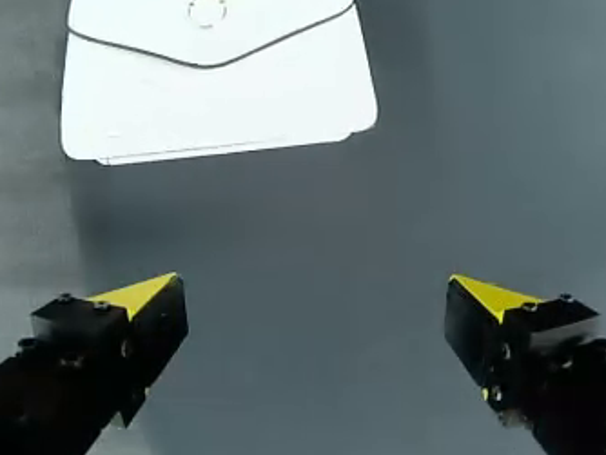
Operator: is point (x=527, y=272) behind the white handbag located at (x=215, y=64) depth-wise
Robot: yes
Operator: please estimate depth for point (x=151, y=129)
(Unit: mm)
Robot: 207
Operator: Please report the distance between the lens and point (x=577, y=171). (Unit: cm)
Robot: 34.5
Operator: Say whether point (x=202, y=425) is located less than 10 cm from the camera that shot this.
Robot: no
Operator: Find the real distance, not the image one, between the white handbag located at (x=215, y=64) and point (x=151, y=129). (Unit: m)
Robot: 0.054
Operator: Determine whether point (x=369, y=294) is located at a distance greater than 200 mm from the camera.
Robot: yes
